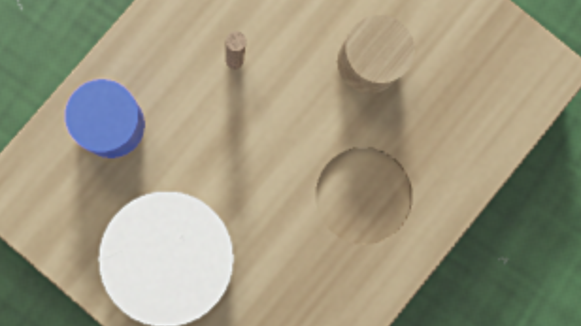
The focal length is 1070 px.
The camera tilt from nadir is 5 degrees.
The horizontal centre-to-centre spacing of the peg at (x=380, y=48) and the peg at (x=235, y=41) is 0.042 m.
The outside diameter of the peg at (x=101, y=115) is 0.021 m.
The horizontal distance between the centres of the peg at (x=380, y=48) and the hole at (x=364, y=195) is 0.041 m.
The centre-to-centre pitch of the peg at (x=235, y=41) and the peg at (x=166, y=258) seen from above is 0.063 m.
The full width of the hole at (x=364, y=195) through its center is 0.030 m.
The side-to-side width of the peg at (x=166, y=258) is 0.038 m.
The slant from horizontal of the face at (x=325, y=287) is 0 degrees.
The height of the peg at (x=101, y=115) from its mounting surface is 0.027 m.
